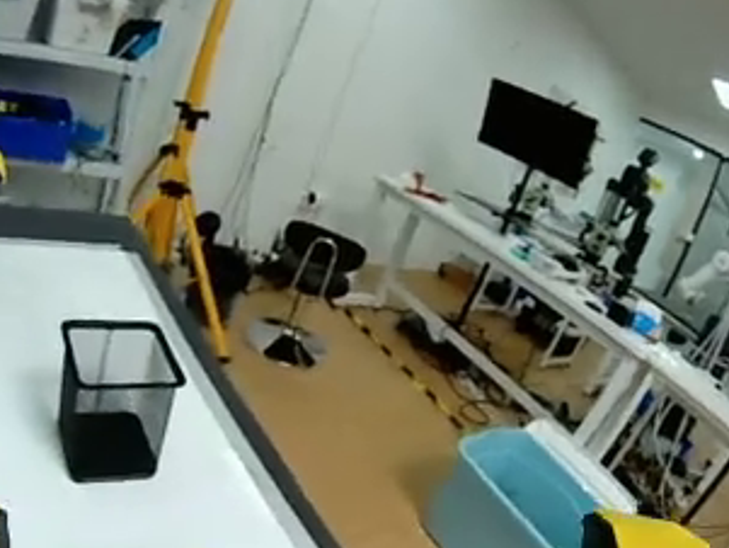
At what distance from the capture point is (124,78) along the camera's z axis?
1.98 m

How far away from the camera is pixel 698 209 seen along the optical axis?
473.6 cm

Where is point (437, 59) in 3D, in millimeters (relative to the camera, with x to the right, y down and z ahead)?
(508, -1407, 3148)

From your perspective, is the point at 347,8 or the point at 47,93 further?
the point at 347,8

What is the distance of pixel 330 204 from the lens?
10.429 ft

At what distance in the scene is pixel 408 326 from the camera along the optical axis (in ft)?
9.57

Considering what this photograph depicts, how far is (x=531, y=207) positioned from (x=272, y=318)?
1971 millimetres

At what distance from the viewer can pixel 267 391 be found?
1.86m

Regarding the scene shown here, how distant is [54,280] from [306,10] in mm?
2401

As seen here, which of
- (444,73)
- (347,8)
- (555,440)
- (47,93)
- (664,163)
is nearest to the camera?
(555,440)

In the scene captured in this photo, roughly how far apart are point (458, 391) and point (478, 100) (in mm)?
2175

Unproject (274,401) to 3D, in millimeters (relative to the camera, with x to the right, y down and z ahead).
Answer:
(-325, 468, 1818)

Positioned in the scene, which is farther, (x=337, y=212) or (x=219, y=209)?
(x=337, y=212)

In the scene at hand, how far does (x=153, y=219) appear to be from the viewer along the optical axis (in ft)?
6.38

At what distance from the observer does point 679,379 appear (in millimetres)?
1469

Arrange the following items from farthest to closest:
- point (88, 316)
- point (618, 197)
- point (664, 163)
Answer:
point (664, 163), point (618, 197), point (88, 316)

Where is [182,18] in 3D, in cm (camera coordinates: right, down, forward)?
(-82.1, -122.9, 209.9)

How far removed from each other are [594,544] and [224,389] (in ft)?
1.51

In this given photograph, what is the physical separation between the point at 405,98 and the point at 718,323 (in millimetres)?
2308

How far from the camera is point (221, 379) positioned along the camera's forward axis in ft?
1.67

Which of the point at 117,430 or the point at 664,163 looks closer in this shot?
the point at 117,430

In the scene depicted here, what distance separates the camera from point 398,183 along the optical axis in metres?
2.50

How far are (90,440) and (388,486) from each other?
1470 millimetres
